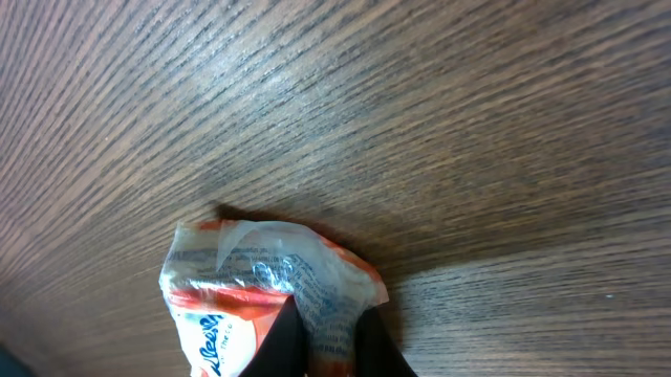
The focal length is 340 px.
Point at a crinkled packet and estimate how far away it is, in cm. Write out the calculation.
Location: (241, 265)
Edges: (165, 298), (387, 298)
Size in the image = 387 - 165 = 222 px
Actual size ≈ 6.7 cm
Depth = focal length × actual size / size in the image = 340 × 6.7 / 222 = 10.3 cm
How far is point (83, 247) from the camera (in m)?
0.162
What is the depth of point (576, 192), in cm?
6.8
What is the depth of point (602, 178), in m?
0.065
